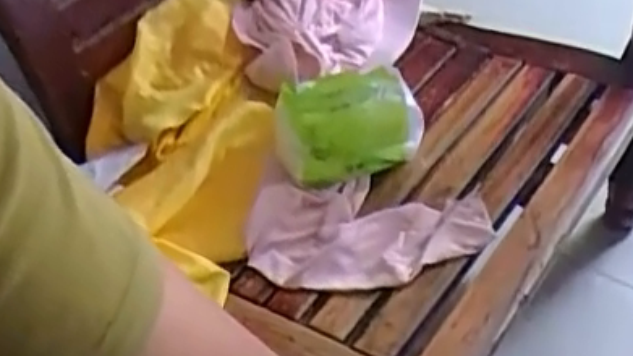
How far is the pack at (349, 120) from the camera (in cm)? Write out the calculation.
Endpoints: (274, 125), (424, 125)
Actual size ~ 14.2 cm
Size in pixels = 424 - 274 = 150 px
Focal length ~ 910 px
Distance from the camera = focal length * actual size / size in pixels = 910 * 14.2 / 150 = 86.1 cm
